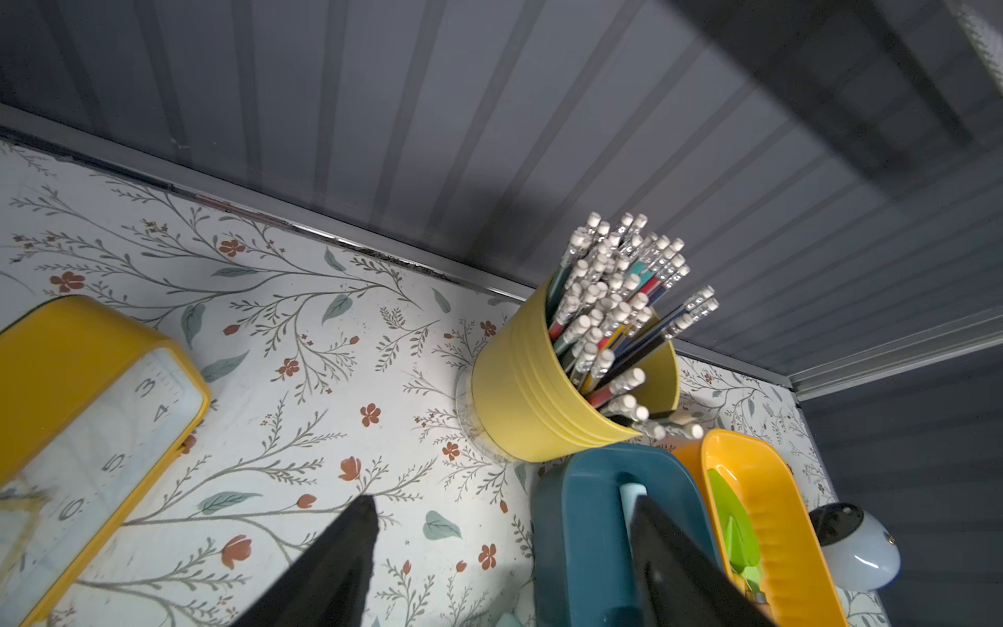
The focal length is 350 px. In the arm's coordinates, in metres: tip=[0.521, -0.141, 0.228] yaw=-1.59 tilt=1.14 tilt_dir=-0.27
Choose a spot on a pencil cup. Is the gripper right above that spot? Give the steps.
Pencil cup: pixel (527, 419)
Spot straight below the gripper: (357, 548)
Gap right in the picture ≈ 0.074 m
Gap up in the picture ≈ 0.065 m
Picture right, in the arm's axes = (cos(yaw), sin(yaw)) = (cos(-1.59), sin(-1.59)) = (-0.019, -1.000)
Picture up, in the arm's axes = (-sin(yaw), cos(yaw)) = (1.000, -0.019)
Move = gap right × picture right + gap up × picture up = 0.074 × (-0.019, -1.000) + 0.065 × (1.000, -0.019) = (0.064, -0.075) m
Goal = tip + move = (0.521, -0.141) + (0.064, -0.075) = (0.585, -0.216) m
Length of the move = √(0.064² + (-0.075)²) = 0.099 m
Lined up (within 0.02 m)? 0.099 ≥ 0.02, so no
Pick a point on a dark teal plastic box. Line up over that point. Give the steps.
Dark teal plastic box: pixel (586, 591)
Spot straight below the gripper: (357, 548)
Gap right in the picture ≈ 0.195 m
Gap up in the picture ≈ -0.025 m
Picture right, in the arm's axes = (cos(yaw), sin(yaw)) = (cos(-1.59), sin(-1.59)) = (-0.019, -1.000)
Picture up, in the arm's axes = (-sin(yaw), cos(yaw)) = (1.000, -0.019)
Move = gap right × picture right + gap up × picture up = 0.195 × (-0.019, -1.000) + (-0.025) × (1.000, -0.019) = (-0.029, -0.195) m
Goal = tip + move = (0.521, -0.141) + (-0.029, -0.195) = (0.492, -0.336) m
Length of the move = √((-0.029)² + (-0.195)²) = 0.197 m
Lined up before the move (within 0.02 m)? 0.197 ≥ 0.02, so no
